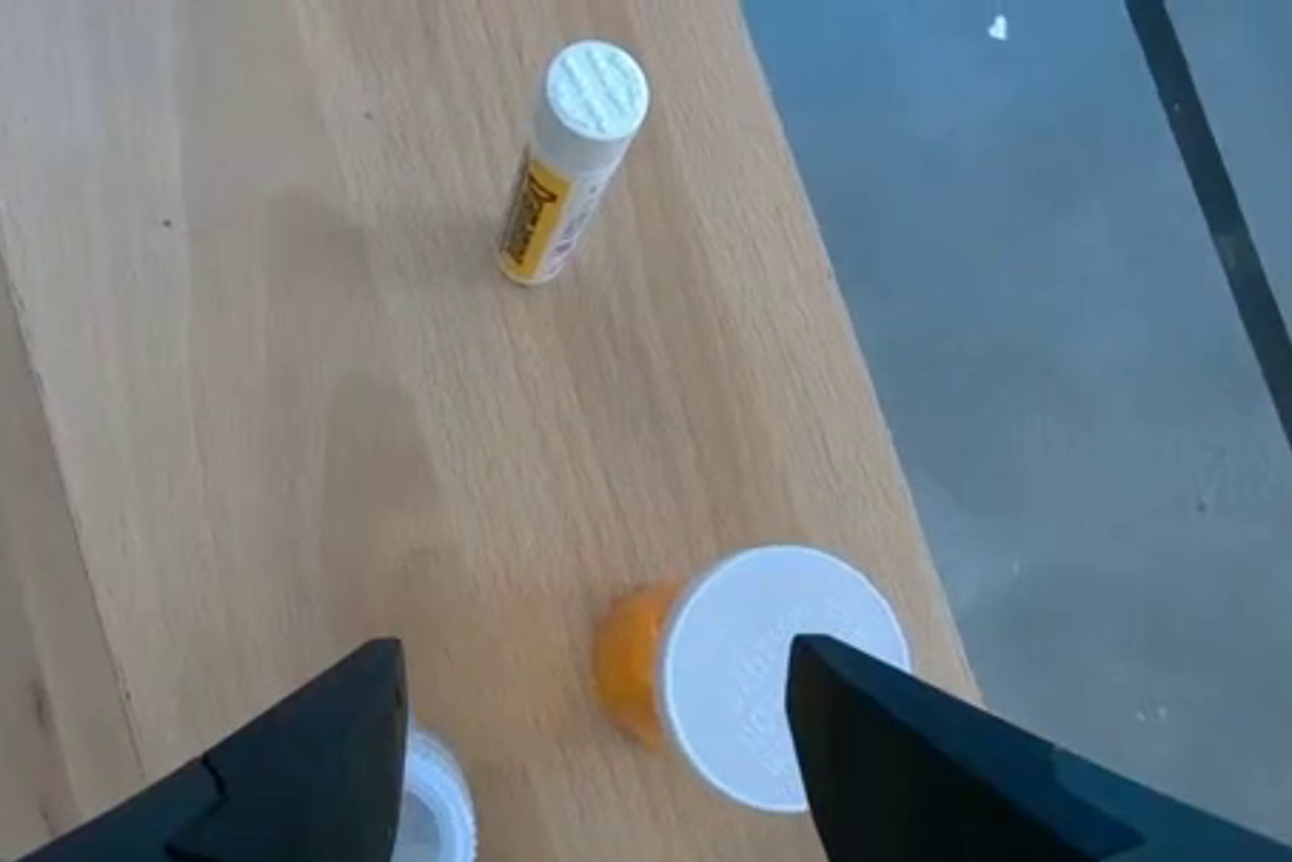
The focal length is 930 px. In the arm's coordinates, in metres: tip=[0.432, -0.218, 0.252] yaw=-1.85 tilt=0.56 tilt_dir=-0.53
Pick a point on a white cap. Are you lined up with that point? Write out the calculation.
White cap: pixel (782, 589)
Going straight down, the gripper lands at: (497, 677)
Offset right in the image ≈ 0.041 m
Offset up in the image ≈ 0.015 m
Image right, in the arm's axes = (cos(yaw), sin(yaw)) = (cos(-1.85), sin(-1.85)) = (-0.276, -0.961)
Image up, in the arm's axes = (-sin(yaw), cos(yaw)) = (0.961, -0.276)
Move = offset right × image right + offset up × image up = 0.041 × (-0.276, -0.961) + 0.015 × (0.961, -0.276) = (0.003, -0.044) m
Target = tip + move = (0.432, -0.218) + (0.003, -0.044) = (0.435, -0.262) m
Length of the move = √(0.003² + (-0.044)²) = 0.044 m
Lined up (within 0.02 m)? 0.044 ≥ 0.02, so no
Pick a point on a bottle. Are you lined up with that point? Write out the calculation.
Bottle: pixel (594, 95)
Going straight down, the gripper lands at: (497, 677)
Offset right in the image ≈ 0.006 m
Offset up in the image ≈ 0.098 m
Image right, in the arm's axes = (cos(yaw), sin(yaw)) = (cos(-1.85), sin(-1.85)) = (-0.276, -0.961)
Image up, in the arm's axes = (-sin(yaw), cos(yaw)) = (0.961, -0.276)
Move = offset right × image right + offset up × image up = 0.006 × (-0.276, -0.961) + 0.098 × (0.961, -0.276) = (0.093, -0.033) m
Target = tip + move = (0.432, -0.218) + (0.093, -0.033) = (0.525, -0.251) m
Length of the move = √(0.093² + (-0.033)²) = 0.099 m
Lined up (within 0.02 m)? 0.099 ≥ 0.02, so no
